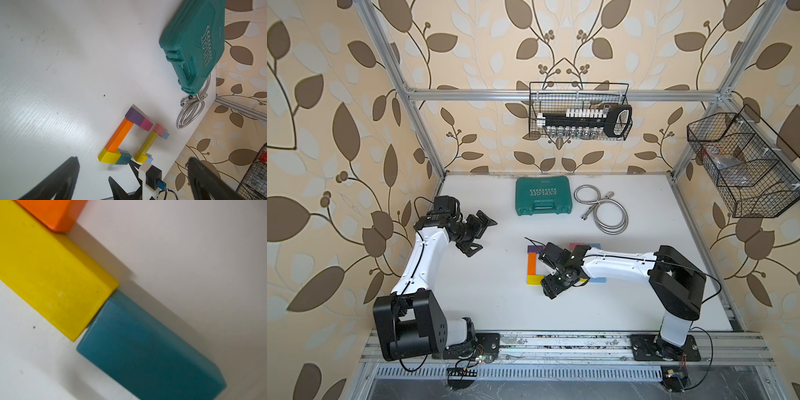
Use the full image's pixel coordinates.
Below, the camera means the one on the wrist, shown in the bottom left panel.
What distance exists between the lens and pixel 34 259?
8.1 cm

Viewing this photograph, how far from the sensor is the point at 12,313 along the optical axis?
98 mm

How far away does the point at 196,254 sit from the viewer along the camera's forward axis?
0.288ft

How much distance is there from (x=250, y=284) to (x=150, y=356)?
1.96 inches

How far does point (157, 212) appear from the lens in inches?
3.34

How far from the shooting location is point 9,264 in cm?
8.1

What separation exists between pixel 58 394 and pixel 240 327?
0.317 feet

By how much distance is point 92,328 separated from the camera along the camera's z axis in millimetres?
84

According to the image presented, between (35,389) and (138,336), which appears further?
(35,389)

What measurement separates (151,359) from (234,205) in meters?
0.064

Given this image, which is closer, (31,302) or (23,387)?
(31,302)

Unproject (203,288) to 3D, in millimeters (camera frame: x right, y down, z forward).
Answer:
(29, -4, 91)

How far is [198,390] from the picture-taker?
0.088 metres

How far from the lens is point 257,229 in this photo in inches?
3.34

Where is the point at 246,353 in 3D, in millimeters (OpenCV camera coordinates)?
(50, 23, 97)

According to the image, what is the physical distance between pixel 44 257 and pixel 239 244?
0.078m

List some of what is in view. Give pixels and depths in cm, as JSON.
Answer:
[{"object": "teal block", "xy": [148, 358], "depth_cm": 8.6}]
